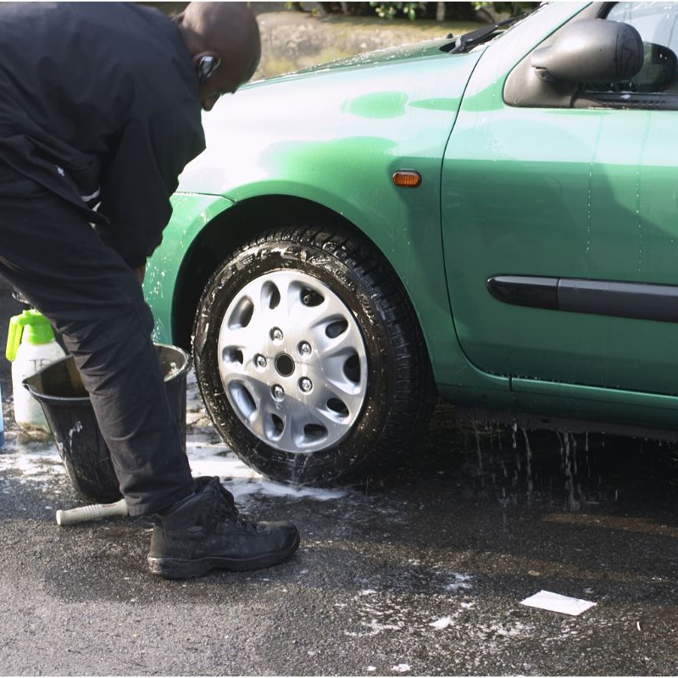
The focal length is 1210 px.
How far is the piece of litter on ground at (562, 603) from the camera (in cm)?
284.6
